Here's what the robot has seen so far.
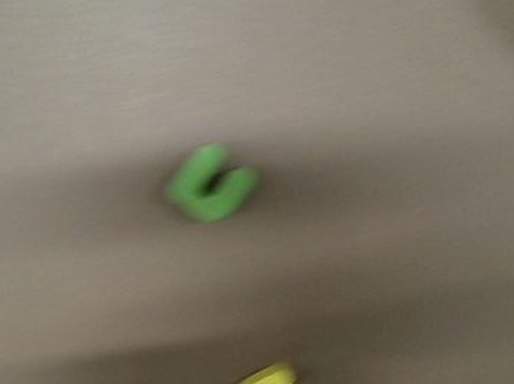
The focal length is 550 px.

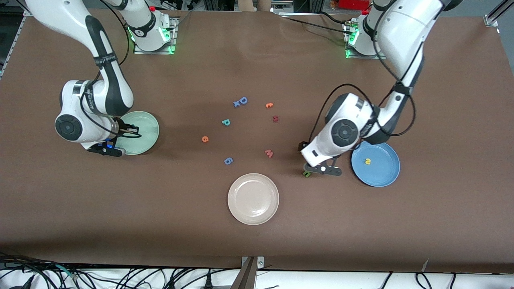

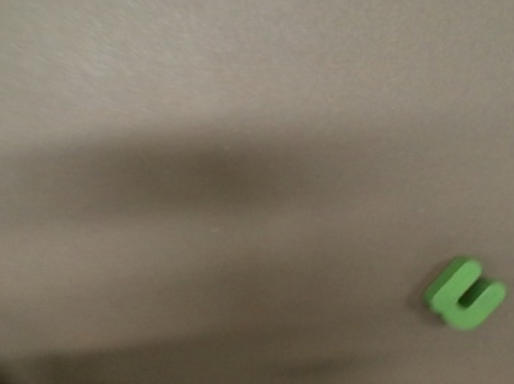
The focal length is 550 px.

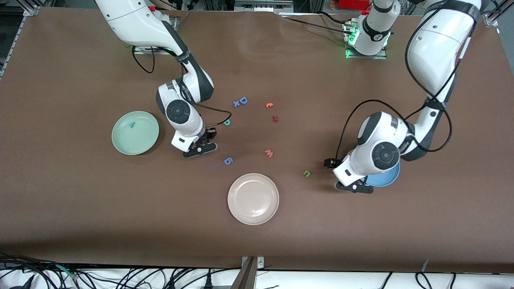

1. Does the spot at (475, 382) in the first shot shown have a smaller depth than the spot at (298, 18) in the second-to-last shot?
nope
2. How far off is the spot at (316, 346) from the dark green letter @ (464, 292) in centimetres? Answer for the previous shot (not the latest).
6.2 cm
